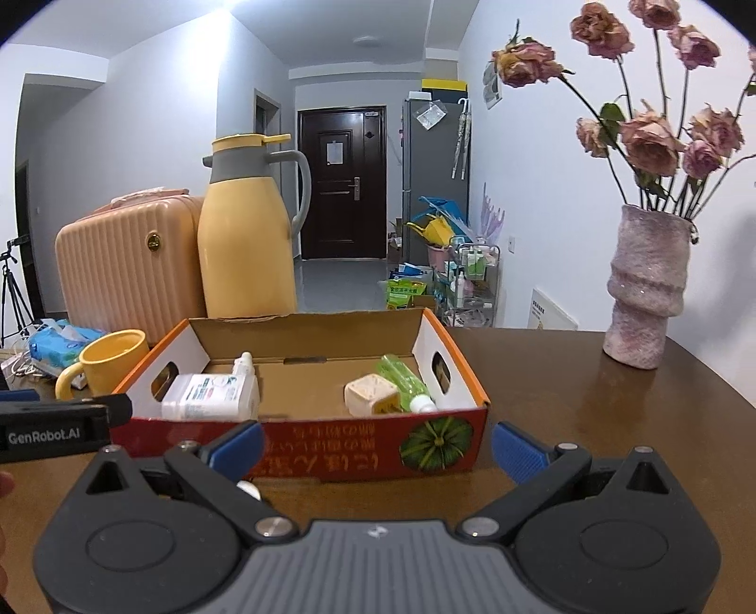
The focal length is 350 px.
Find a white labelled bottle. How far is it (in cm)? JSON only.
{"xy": [207, 396], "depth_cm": 28.4}
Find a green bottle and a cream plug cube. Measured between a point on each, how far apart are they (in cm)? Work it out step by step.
Green bottle: at (402, 382), depth ~ 37.1 cm
Cream plug cube: at (370, 394), depth ~ 34.2 cm
Offset across the image ~ 3.4 cm
Depth offset = 37.1 - 34.2 = 2.9 cm
Distance = sqrt(offset across the image**2 + depth offset**2) = sqrt(3.4**2 + 2.9**2) = 4.5 cm
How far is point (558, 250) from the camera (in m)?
1.182
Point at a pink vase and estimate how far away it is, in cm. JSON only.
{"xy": [647, 293], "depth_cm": 39.1}
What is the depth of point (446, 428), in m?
0.259
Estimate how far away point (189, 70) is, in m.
1.901
